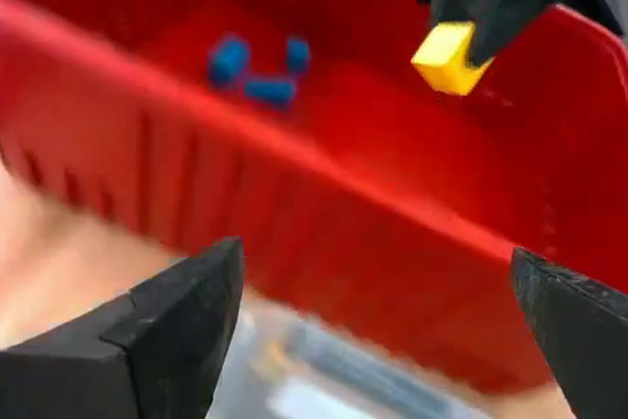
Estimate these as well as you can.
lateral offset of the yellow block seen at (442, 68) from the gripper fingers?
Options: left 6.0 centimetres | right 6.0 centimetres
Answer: right 6.0 centimetres
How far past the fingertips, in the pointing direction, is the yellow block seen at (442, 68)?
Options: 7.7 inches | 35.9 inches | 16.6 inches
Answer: 7.7 inches
